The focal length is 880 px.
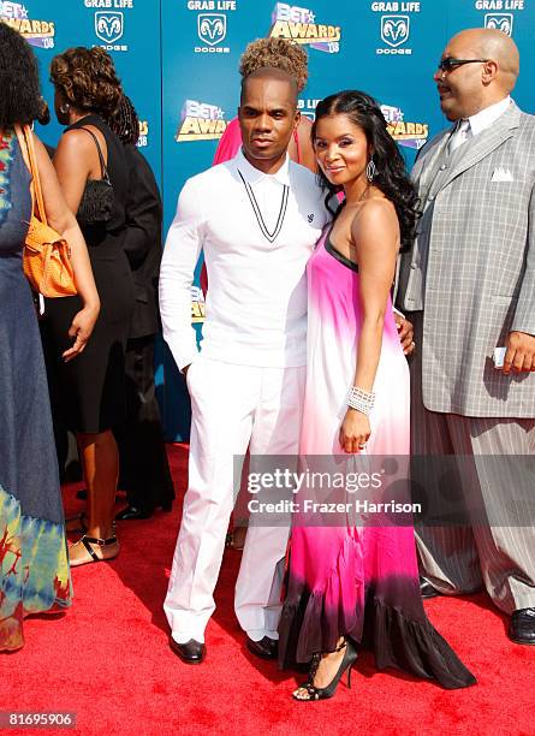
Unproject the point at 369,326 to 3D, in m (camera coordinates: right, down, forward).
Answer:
(0.29, -0.12, 2.51)

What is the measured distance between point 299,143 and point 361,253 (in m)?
1.36

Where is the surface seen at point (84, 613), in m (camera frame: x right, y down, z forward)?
(-0.67, 0.90, 3.22)

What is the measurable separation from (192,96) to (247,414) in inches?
114

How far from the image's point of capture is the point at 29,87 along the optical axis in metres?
2.78

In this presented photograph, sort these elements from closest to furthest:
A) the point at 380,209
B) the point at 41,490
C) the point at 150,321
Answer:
the point at 380,209 → the point at 41,490 → the point at 150,321

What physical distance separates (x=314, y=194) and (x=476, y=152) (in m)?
0.67

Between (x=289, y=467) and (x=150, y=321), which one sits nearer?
(x=289, y=467)

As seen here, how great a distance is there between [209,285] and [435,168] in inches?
40.9

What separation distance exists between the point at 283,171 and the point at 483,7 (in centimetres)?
288

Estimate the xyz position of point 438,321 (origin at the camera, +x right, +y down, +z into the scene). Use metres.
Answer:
(0.61, -0.17, 3.17)

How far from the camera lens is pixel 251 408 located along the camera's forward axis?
2.76m

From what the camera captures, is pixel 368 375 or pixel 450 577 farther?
pixel 450 577

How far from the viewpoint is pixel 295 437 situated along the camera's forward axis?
2846mm

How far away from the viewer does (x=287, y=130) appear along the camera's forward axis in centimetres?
262

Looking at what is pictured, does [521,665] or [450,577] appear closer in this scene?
[521,665]

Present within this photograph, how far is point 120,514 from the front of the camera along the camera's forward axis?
4234 millimetres

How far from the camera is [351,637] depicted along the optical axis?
271cm

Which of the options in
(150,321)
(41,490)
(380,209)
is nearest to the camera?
(380,209)

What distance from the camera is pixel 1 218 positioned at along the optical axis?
8.89 feet

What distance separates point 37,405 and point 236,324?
765mm

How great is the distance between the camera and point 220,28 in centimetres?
500

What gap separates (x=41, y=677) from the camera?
2.77 m
